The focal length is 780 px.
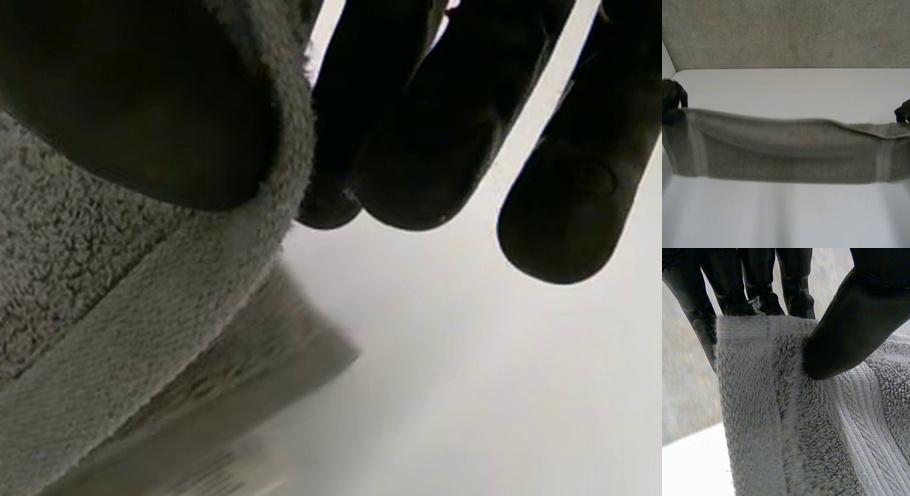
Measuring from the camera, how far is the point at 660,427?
0.367 metres

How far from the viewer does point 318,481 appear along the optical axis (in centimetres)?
26.4

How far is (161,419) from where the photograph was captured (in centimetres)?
24.6

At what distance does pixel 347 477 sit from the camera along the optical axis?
0.270 metres

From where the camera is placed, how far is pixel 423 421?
0.298m

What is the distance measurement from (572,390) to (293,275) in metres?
0.141

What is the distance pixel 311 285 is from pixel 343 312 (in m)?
0.016

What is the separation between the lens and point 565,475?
32.2 cm

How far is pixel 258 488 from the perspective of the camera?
0.251m

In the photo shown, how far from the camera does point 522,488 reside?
0.307 meters

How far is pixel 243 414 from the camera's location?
10.30 inches

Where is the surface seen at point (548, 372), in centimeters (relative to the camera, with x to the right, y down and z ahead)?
(9.6, 5.5, 34.5)

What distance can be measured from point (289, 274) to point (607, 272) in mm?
190

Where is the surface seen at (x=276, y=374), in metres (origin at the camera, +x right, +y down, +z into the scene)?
(-0.020, 0.045, 0.275)

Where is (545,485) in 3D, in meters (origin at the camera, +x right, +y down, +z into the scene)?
(0.087, 0.097, 0.314)
